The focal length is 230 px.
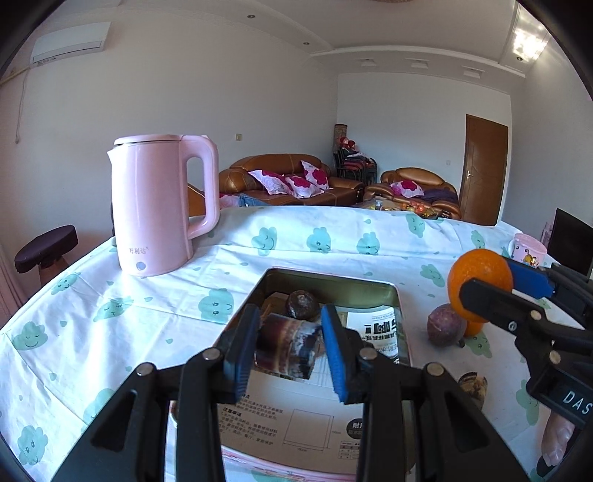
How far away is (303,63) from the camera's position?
2.824 meters

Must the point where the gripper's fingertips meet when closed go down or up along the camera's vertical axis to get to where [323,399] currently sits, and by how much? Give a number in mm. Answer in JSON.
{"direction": "down", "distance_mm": 84}

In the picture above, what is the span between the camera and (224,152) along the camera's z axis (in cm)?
237.3

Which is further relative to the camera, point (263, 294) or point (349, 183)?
point (349, 183)

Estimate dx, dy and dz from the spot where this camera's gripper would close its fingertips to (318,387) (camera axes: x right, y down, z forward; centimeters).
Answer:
(2.4, 7.8, 3.6)

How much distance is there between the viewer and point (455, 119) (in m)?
2.677

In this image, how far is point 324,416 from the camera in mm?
142

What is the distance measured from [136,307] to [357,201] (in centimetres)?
328.9

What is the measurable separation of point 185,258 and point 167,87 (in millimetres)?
2268

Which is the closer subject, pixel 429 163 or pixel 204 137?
pixel 204 137

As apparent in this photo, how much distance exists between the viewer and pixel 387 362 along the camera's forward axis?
0.071 meters

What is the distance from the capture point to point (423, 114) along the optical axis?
118.34 inches

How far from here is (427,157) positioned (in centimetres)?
326.1

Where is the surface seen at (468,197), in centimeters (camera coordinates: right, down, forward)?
(319.6, -100.0, 303.9)

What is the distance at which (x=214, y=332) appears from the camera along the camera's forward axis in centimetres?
22.2

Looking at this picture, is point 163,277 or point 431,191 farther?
point 431,191

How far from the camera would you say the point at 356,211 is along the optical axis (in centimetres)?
43.4

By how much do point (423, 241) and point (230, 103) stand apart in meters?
2.680

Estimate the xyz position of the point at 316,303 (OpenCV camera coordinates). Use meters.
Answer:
(0.029, 0.054, 0.242)

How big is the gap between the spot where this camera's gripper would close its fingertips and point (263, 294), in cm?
13.1

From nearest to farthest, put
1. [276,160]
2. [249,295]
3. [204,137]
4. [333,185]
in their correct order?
[249,295] → [204,137] → [276,160] → [333,185]

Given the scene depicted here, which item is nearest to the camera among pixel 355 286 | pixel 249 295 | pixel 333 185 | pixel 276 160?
pixel 249 295

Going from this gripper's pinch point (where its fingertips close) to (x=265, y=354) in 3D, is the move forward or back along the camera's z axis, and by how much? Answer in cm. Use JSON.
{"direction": "back", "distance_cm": 2.6}

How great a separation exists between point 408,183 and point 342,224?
3.312m

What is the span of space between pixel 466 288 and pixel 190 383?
135 mm

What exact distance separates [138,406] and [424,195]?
363.5 centimetres

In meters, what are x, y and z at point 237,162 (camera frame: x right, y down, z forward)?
(-0.630, -1.086, 2.504)
